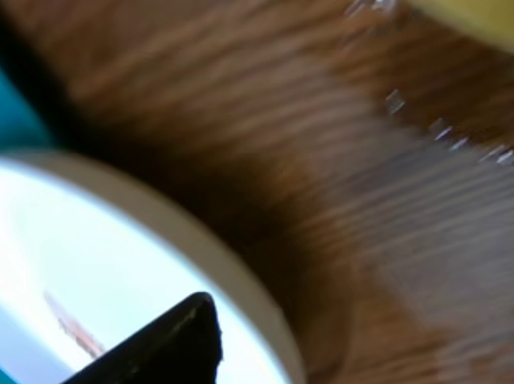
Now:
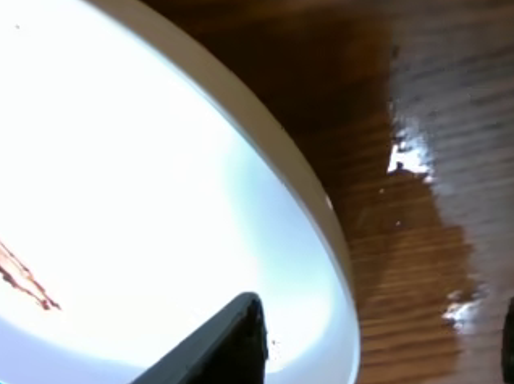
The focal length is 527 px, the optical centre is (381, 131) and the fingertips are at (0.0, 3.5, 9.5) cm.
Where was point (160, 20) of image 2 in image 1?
[148, 192]
